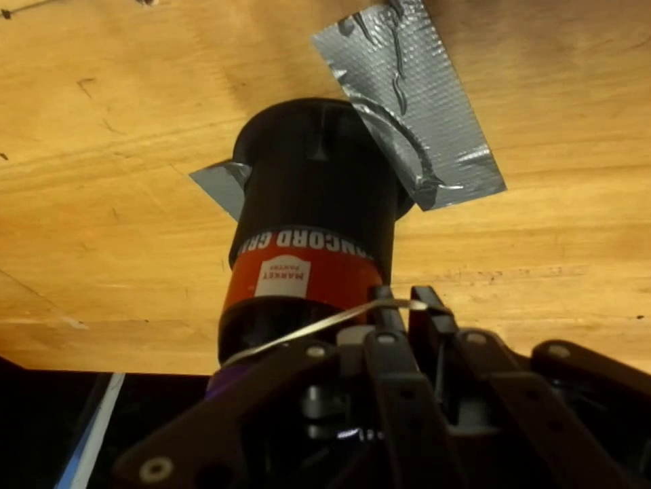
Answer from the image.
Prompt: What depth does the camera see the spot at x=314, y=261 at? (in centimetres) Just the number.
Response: 21.1

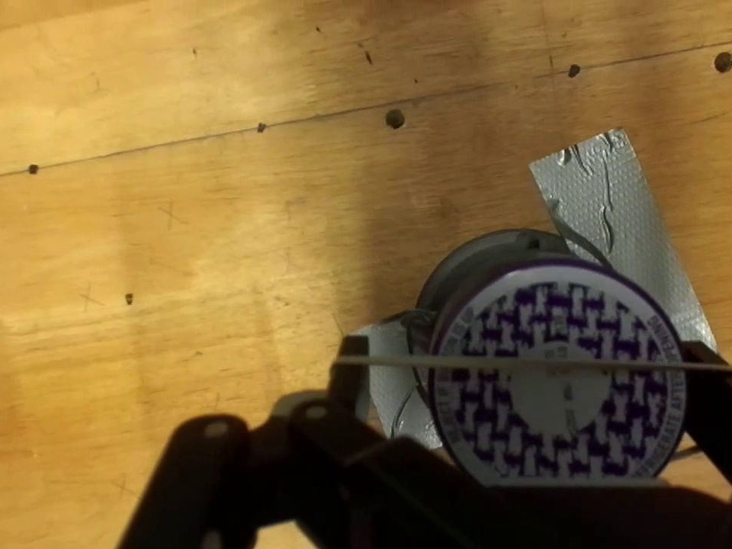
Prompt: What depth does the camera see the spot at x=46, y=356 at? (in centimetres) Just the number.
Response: 32.1

